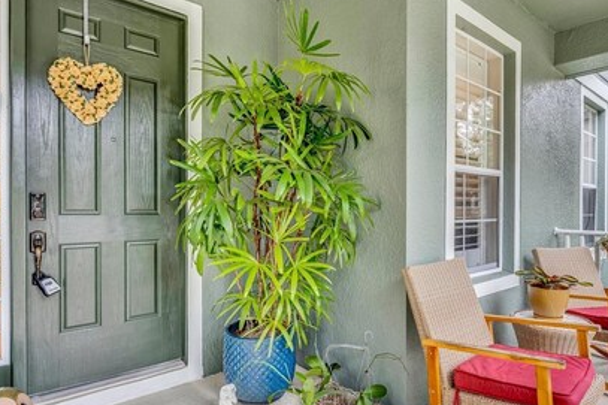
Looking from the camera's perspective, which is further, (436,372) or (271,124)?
(271,124)

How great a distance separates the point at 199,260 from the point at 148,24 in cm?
155

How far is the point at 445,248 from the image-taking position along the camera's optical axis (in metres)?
2.46

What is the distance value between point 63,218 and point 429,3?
2404 millimetres

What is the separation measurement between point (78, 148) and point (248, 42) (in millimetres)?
1364

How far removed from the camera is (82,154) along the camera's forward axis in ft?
7.90

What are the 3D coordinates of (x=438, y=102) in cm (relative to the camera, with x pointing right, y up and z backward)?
(81, 60, -241)

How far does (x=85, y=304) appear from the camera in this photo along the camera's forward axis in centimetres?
242

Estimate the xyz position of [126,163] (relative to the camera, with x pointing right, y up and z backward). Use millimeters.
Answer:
(-1062, 232, -2545)

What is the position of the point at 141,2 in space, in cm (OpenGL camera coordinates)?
(-97, 121, -257)

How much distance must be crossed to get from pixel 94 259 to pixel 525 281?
10.2 feet

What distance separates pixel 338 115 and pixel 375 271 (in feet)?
3.07

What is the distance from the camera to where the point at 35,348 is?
2255 mm

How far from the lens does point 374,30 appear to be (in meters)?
2.42

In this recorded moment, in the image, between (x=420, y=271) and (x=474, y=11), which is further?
(x=474, y=11)

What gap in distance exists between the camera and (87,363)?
2418 mm

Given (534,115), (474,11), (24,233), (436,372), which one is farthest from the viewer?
(534,115)

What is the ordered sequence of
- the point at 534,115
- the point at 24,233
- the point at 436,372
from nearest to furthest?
the point at 436,372
the point at 24,233
the point at 534,115

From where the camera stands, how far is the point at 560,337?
229cm

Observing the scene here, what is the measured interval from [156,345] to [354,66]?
2.17 meters

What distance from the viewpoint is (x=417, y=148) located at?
7.45ft

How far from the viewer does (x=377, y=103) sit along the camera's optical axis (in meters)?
2.39
